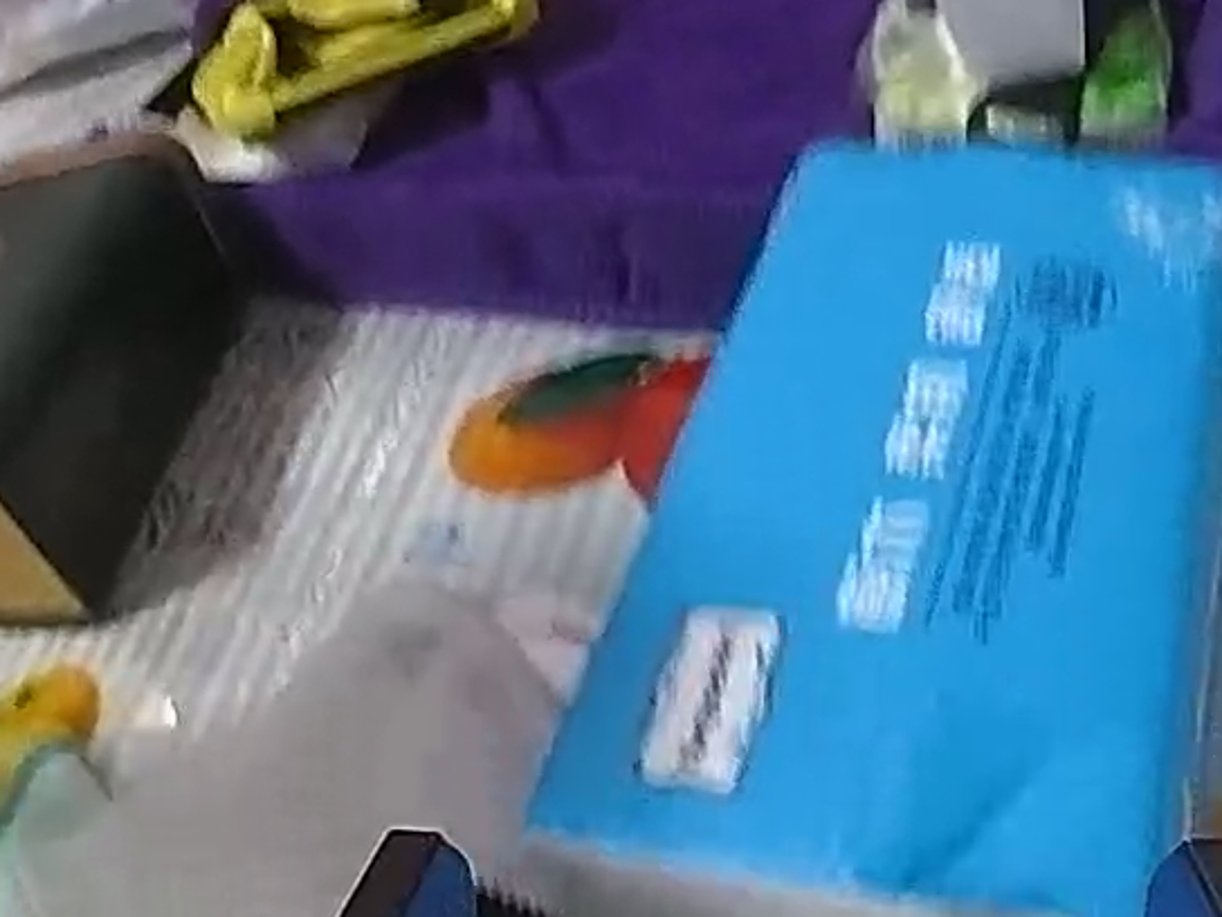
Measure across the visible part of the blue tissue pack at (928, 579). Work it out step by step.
Actual size ≈ 8.6 cm
Opposite edges: (642, 531), (1213, 627)
Size in the image = sqrt((1213 - 642)^2 + (627 - 531)^2) = 579 px
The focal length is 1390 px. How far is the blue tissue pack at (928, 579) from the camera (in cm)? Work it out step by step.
Depth = focal length * actual size / size in the image = 1390 * 8.6 / 579 = 20.6 cm
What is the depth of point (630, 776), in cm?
18.3
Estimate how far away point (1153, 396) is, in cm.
20.8
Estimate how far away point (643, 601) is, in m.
0.203
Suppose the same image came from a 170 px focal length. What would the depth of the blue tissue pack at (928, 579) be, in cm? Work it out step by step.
Depth = focal length * actual size / size in the image = 170 * 8.6 / 579 = 2.5 cm
